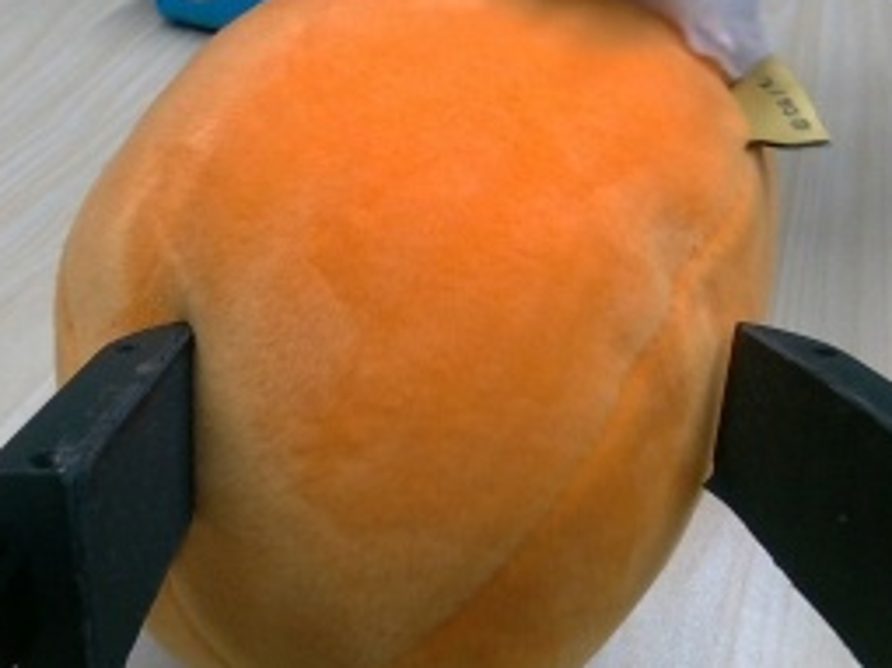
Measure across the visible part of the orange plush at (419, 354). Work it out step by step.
True size ≈ 8.2 cm
Endpoints: (72, 234), (706, 454)
Size in pixels = √((706 − 72)² + (454 − 234)²) = 671 px
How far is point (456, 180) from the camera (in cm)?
7.7
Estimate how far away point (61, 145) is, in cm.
26.8
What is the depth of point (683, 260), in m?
0.082
